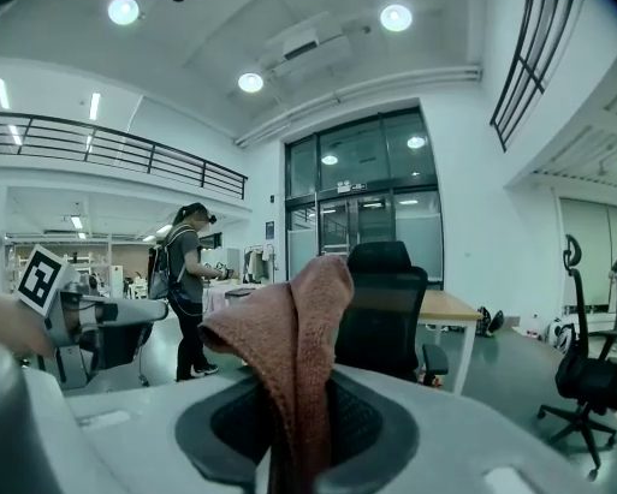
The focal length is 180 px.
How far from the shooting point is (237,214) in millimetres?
4473

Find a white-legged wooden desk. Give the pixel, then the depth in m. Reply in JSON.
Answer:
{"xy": [448, 310], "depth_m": 0.849}

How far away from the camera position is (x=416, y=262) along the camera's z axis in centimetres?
311.2

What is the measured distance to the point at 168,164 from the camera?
310.2 centimetres

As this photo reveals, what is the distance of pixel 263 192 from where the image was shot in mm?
4677

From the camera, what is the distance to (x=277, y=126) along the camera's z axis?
4338 mm

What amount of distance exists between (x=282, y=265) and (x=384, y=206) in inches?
103.53

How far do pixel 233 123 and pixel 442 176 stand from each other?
5193 millimetres

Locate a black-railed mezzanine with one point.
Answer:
[119,148]

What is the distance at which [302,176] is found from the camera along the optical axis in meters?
4.619

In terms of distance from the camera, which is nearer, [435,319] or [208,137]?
[435,319]

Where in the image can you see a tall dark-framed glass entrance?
[368, 202]

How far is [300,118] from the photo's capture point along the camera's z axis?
420.0 cm

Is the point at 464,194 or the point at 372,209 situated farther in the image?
the point at 372,209

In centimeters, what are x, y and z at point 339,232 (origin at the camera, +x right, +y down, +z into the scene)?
(67.6, -31.8, 394.1)

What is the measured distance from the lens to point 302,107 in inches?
149.79

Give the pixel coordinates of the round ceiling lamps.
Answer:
(397, 17)

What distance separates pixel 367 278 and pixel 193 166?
14.876ft

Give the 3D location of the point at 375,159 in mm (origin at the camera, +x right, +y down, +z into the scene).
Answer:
(1442, -1917, 3714)

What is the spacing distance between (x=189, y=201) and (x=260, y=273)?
2.225m

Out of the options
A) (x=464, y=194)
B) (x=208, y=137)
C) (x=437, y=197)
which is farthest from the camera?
(x=208, y=137)
